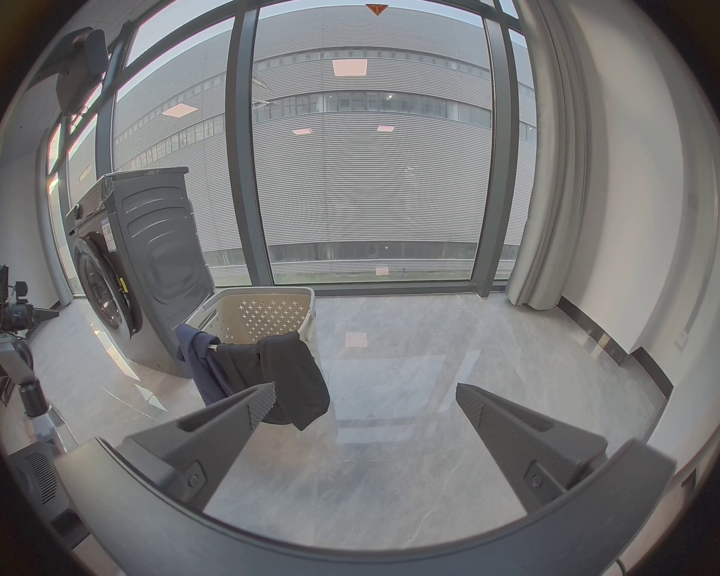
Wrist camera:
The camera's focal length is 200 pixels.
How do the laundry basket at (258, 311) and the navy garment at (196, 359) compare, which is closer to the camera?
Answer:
the navy garment
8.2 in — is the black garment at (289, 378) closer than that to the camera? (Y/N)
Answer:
N
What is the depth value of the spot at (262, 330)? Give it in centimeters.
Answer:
70.9 cm
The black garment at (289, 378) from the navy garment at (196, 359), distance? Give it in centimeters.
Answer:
26.4 cm
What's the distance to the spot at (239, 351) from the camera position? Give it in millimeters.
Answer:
419 mm
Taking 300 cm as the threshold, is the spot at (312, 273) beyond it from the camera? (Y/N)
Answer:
N
